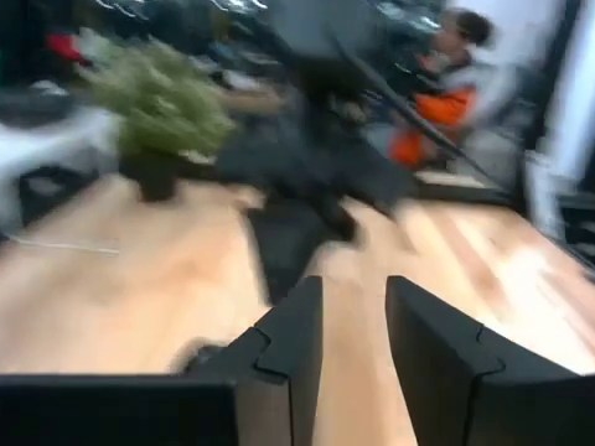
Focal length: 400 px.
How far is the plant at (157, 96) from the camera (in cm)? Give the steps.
Actual size ≈ 15.5 cm
Edge pixels: (133, 46), (184, 152)
Size in the image = √((184 - 133)² + (152 - 46)²) = 118 px
Depth = focal length · actual size / size in the image = 400 · 15.5 / 118 = 52.5 cm
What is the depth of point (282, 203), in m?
0.307
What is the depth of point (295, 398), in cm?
6.3
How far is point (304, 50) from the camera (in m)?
0.251
